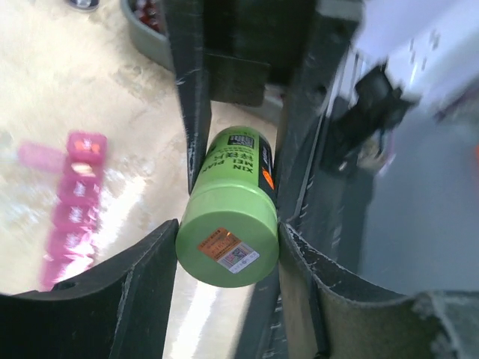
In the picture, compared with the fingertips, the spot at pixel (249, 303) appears lower.
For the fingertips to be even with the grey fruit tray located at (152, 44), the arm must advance 33.8 centimetres.
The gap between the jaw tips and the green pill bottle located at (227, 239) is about 2.0 centimetres.
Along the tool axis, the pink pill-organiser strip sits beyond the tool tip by 5.7 centimetres.
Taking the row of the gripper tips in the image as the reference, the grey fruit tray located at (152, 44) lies above it.
